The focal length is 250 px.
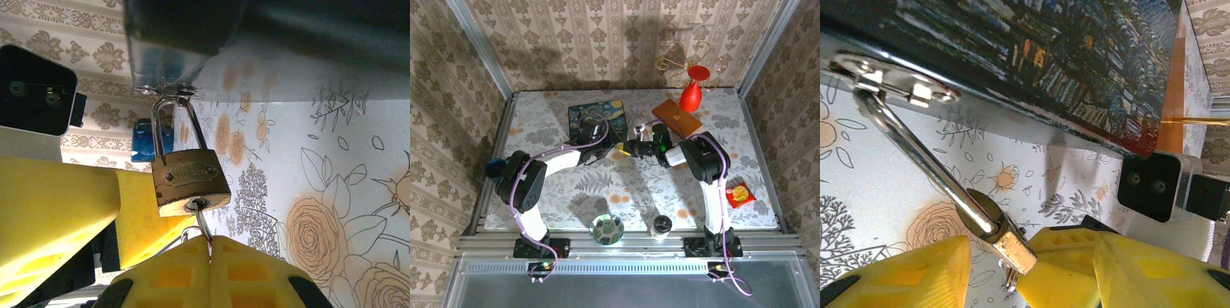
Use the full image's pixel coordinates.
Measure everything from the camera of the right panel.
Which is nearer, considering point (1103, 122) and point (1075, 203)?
point (1103, 122)

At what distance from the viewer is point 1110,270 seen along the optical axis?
0.075 m

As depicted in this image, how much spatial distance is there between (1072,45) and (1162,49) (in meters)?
0.063

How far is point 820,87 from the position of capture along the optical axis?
0.099 metres

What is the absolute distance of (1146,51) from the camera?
0.101m

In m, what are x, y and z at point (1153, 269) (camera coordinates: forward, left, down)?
(0.072, -0.036, 0.033)

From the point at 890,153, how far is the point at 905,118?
0.060ft

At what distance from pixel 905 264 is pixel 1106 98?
0.083m

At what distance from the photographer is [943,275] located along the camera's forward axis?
0.219 feet

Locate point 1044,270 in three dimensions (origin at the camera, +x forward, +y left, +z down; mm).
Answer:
(109, -8, 51)

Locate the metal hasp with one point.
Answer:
(891, 77)

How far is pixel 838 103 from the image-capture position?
4.07 inches

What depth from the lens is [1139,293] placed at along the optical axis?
0.186 ft

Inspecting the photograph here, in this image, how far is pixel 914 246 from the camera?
5.23 inches

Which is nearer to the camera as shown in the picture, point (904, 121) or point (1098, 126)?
point (1098, 126)

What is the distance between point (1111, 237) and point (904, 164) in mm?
102

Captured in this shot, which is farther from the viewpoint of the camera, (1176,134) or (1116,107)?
(1176,134)

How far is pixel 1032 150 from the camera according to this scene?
0.187m
